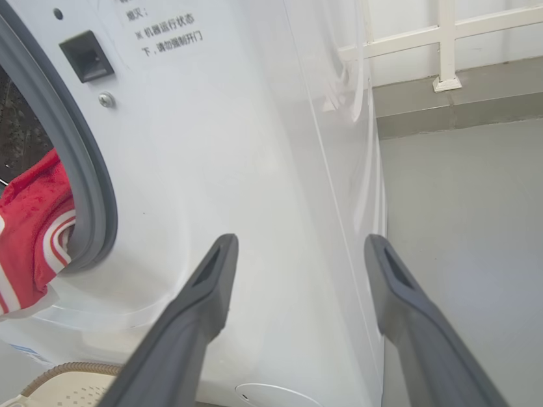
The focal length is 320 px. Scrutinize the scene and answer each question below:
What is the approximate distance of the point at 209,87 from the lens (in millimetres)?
123

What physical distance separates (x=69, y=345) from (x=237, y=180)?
388 mm

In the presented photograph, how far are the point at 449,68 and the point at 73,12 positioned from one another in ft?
2.791

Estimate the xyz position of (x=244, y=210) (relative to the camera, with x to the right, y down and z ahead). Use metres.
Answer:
(-0.013, 0.004, 0.161)

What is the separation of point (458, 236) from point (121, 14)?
1.833 ft

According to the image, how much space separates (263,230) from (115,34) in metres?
0.107

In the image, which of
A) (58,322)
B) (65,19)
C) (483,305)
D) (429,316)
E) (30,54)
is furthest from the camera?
(483,305)

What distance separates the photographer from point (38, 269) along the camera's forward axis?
0.833ft

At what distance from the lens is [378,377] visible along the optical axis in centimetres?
31.4

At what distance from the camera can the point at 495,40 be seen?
0.756m

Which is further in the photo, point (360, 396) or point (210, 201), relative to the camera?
point (360, 396)

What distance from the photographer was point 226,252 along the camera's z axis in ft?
0.320

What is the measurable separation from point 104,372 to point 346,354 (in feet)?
1.025

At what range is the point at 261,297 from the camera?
208mm

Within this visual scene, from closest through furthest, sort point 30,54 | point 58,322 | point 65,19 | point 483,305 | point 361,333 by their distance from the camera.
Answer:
point 65,19, point 30,54, point 361,333, point 58,322, point 483,305

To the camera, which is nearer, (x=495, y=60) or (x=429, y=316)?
(x=429, y=316)

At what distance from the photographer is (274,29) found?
0.121 metres

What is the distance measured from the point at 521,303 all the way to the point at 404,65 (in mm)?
656

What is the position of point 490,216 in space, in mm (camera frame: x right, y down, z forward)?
(379, 23, 522)

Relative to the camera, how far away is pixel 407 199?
2.053 ft

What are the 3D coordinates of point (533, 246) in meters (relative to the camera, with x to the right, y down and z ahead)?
(0.398, 0.067, 0.452)

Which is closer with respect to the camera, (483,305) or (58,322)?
(58,322)

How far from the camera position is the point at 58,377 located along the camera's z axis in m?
0.410
